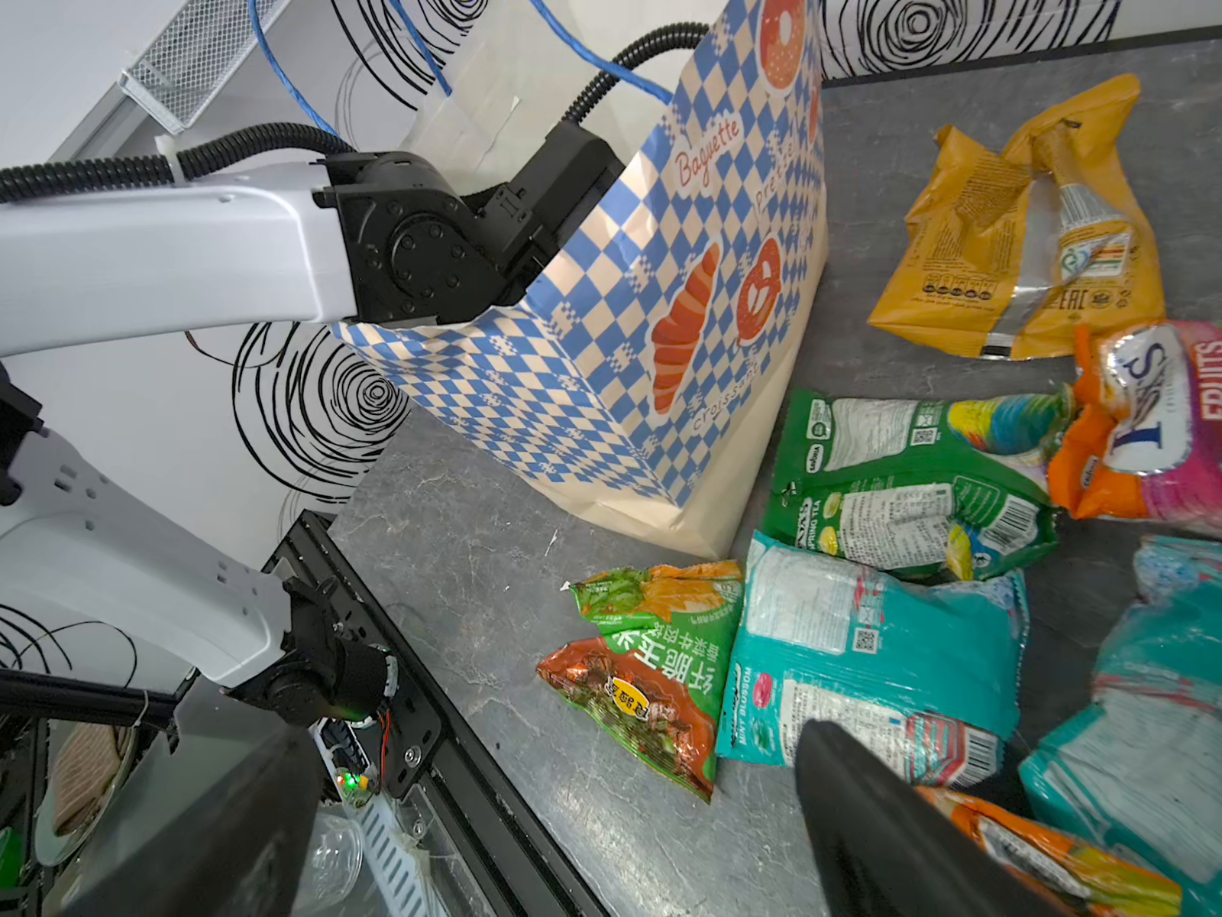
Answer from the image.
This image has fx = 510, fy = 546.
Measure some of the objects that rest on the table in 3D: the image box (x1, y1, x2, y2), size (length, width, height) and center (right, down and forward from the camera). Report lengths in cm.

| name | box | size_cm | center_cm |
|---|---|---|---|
| colorful candy bag | [537, 561, 743, 802] | [12.8, 11.2, 6.3] | [2.4, 12.2, 35.7] |
| yellow snack bag | [869, 74, 1165, 360] | [16.3, 13.7, 5.7] | [26.8, -14.3, 38.5] |

